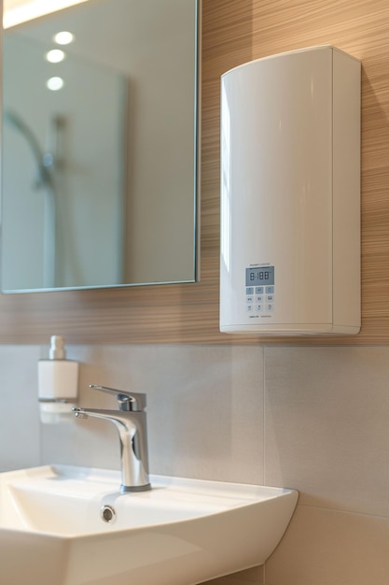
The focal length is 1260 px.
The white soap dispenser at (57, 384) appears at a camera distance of 234 centimeters.
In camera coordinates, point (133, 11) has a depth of 230 centimeters.
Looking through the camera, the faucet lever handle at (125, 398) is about 218 centimeters away.
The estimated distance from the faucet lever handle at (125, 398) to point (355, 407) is 41 centimeters.
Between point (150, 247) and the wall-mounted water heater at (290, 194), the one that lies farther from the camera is point (150, 247).
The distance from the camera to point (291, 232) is 194 centimeters.
